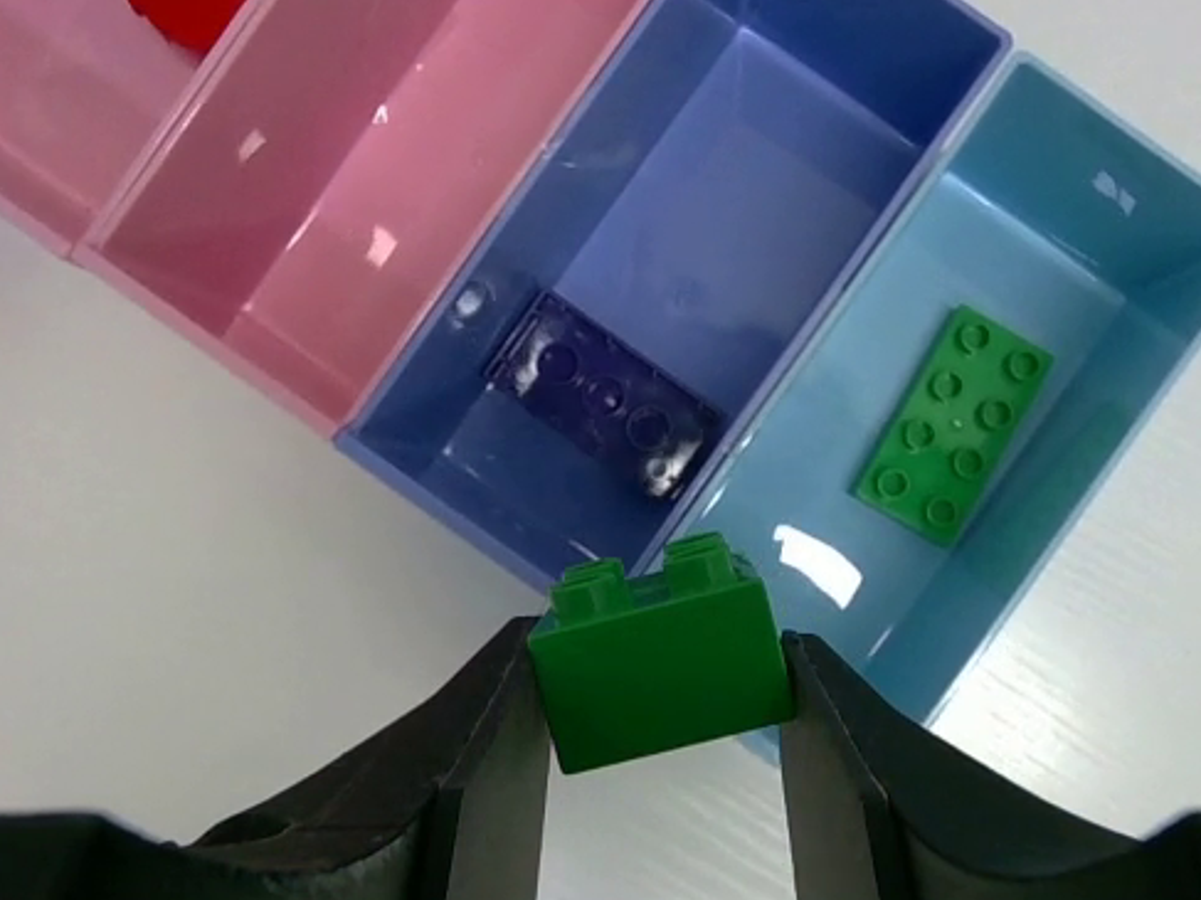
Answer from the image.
How wide does the hand have to open to take the flat green plate near (x=955, y=427)?
approximately 1.2 in
Which one's nearer, the dark purple brick near (x=605, y=400) or the green brick near (x=659, y=659)?
the green brick
Please tell me the depth of the periwinkle bin near (x=837, y=55) as seen from the camera.
approximately 10.7 in
What is the longest measurement of the flat green plate near (x=955, y=427)?
approximately 2.5 in
Estimate how far from the lens the flat green plate near (x=955, y=427) is.
approximately 10.8 in
